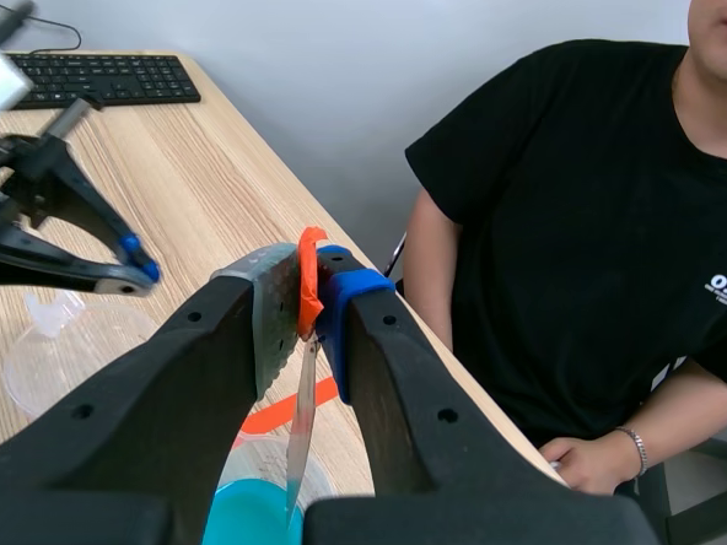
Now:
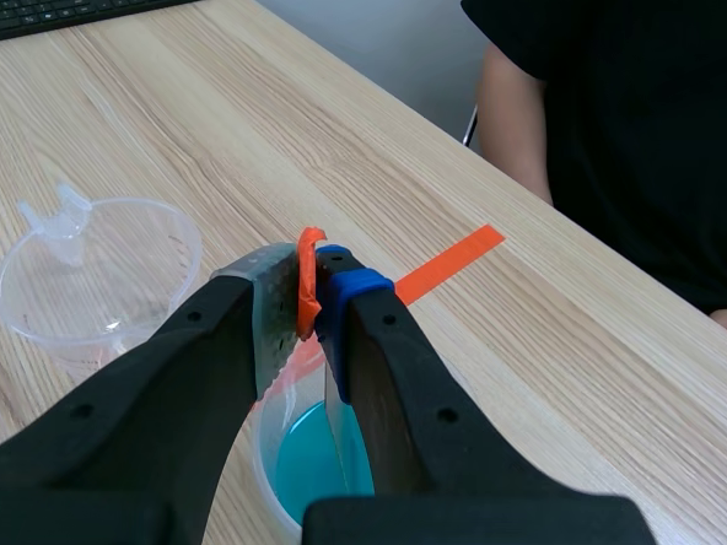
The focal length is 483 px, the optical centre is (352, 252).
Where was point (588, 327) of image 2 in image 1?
hidden
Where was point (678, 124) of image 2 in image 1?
[548, 287]
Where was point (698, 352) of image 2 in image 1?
hidden
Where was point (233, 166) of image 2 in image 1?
[194, 265]
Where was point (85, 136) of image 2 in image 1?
hidden
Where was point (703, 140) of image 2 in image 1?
[563, 303]
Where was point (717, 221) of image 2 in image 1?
[569, 366]
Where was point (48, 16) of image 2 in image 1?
[57, 96]
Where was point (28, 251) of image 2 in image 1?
[31, 335]
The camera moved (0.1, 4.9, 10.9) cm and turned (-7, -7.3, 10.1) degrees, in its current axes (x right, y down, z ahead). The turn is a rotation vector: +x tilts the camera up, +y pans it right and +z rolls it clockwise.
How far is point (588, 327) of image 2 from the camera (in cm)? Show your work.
Same point in image 1: hidden, so can't triangulate
Depth by eye ≈ 33.9 cm
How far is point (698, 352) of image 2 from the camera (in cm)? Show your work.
Same point in image 1: hidden, so can't triangulate
Depth by eye ≈ 33.3 cm
